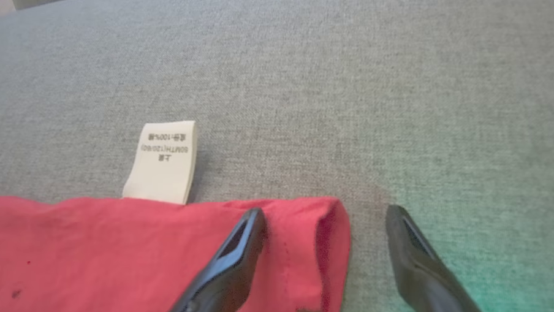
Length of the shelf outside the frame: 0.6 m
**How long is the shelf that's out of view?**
0.6 m

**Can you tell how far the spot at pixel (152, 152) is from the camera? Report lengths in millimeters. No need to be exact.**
Approx. 128 millimetres.

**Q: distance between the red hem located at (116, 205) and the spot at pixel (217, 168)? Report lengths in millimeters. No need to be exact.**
Approx. 40 millimetres.

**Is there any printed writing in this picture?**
Yes, there is some printed writing.

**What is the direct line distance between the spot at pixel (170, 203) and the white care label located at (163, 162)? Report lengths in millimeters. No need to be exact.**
Approx. 17 millimetres.

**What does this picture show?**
It shows a piece of red fabric with a small white printed tag on a grey textured surface, with two dark gripper fingers at the bottom edge.

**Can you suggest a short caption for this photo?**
Red fabric on a grey surface

